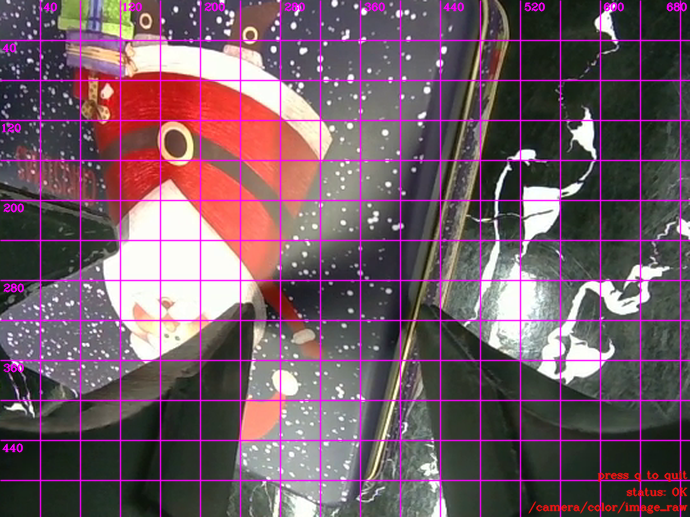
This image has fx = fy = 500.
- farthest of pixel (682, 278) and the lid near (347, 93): Pixel (682, 278)
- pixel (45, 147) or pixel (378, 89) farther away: Pixel (45, 147)
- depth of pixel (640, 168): 0.17 meters
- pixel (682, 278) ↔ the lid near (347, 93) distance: 0.13 meters
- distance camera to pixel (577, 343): 0.19 meters
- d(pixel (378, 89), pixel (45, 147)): 0.12 meters
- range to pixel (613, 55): 0.16 meters
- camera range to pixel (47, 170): 0.17 meters
